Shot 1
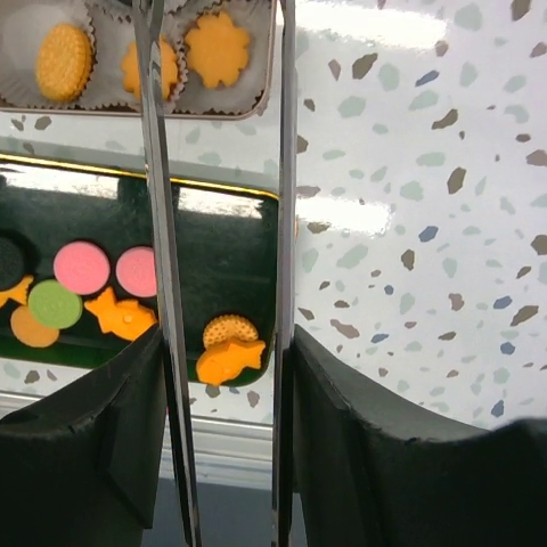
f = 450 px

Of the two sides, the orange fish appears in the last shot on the left.
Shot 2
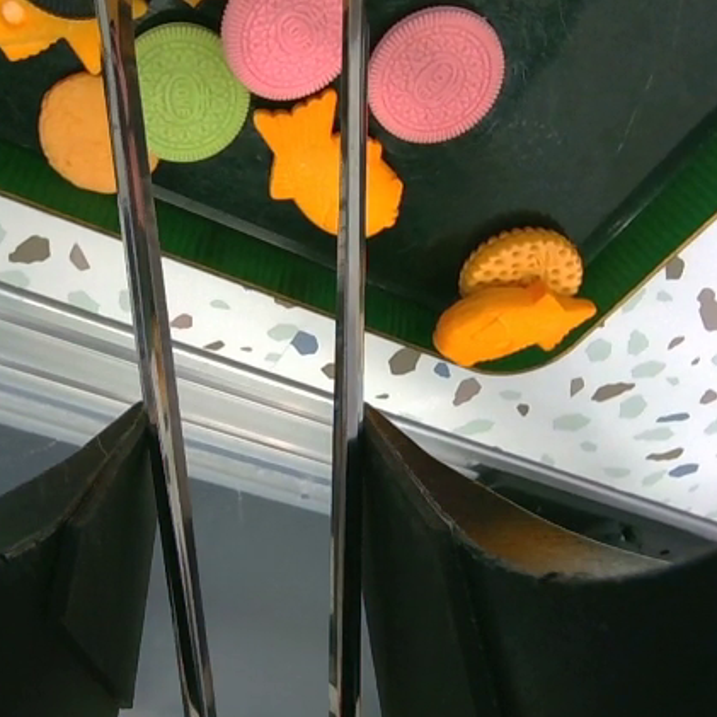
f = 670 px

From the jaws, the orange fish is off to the right as seen in the photo.
